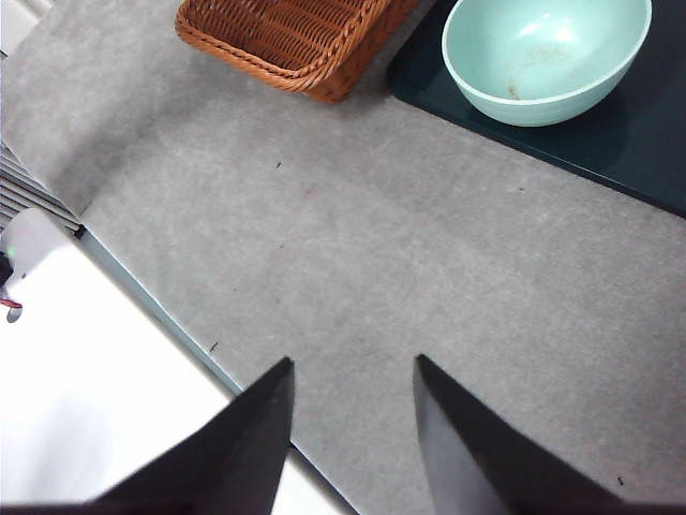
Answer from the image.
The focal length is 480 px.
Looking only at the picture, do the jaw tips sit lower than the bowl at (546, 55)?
Yes.
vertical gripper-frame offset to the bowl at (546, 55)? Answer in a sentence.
Aligning the fingers with the bowl at (546, 55), as seen in the wrist camera, takes a vertical move of 8.0 centimeters up.
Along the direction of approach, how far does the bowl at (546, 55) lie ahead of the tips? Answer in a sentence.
The axial distance from the jaws to the bowl at (546, 55) is 27.4 centimeters.
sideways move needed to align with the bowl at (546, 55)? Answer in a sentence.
Taken left-right from the claw, the bowl at (546, 55) is located 14.0 centimeters right.
